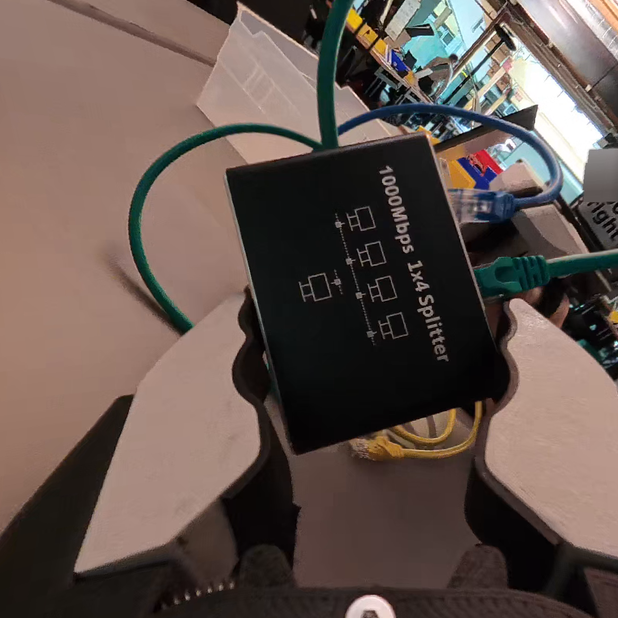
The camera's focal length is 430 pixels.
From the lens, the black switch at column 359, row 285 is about 4.7 in away.
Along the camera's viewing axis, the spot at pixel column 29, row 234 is 9.2 in out.
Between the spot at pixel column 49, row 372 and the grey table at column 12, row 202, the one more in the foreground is the spot at pixel column 49, row 372.
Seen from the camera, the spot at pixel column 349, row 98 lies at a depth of 22.9 in.
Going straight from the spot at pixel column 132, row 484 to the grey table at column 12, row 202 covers 8.4 in.
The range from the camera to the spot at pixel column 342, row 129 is 10.1 in.
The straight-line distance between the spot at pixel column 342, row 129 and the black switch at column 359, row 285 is 6.7 in.
